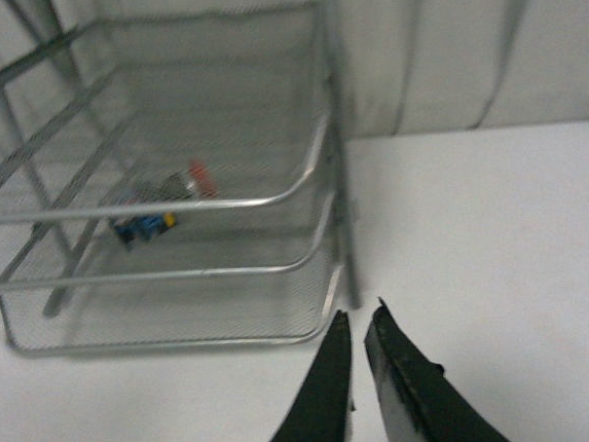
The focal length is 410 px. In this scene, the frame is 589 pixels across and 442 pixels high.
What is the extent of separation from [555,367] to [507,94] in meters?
0.37

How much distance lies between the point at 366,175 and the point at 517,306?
9.38 inches

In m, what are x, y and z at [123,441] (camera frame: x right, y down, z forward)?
(-0.121, 0.157, 0.291)

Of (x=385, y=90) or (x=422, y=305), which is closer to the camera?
(x=422, y=305)

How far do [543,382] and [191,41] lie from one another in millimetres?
475

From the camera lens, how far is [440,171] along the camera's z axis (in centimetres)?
50.6

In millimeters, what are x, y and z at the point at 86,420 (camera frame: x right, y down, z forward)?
(-155, 149, 306)

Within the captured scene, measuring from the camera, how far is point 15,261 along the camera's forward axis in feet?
1.01

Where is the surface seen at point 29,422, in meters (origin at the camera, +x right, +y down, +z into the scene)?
(-0.200, 0.153, 0.311)

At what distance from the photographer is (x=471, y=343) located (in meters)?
0.32

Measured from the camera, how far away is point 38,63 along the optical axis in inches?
14.42

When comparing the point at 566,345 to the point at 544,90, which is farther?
the point at 544,90

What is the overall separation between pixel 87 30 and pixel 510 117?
0.54m

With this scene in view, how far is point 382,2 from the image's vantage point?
45.6cm

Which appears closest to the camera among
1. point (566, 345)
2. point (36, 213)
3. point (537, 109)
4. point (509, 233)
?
point (36, 213)

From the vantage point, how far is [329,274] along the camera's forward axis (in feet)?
1.02

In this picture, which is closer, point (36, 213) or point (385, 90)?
point (36, 213)

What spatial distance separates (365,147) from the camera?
56.8 centimetres

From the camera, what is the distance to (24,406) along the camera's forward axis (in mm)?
322

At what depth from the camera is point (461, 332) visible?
32.8 cm

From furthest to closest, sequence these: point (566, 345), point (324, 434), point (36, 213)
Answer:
point (566, 345), point (36, 213), point (324, 434)

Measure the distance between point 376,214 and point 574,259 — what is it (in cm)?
19.5

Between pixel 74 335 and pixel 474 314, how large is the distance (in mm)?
351
